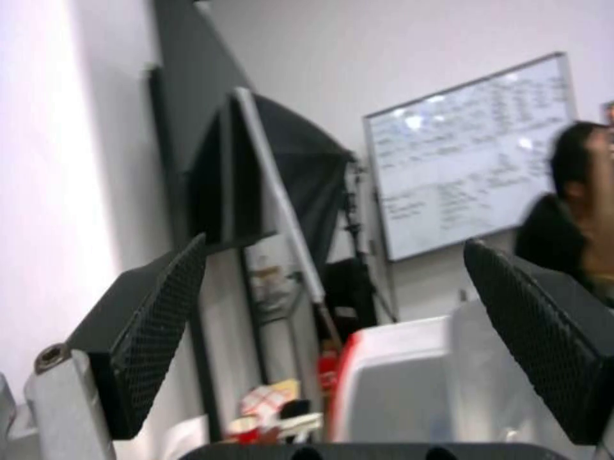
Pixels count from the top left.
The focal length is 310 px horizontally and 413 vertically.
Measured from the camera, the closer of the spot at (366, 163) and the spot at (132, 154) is the spot at (132, 154).
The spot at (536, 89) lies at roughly 2.12 m from the camera.
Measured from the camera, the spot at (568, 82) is 2.09 m away.
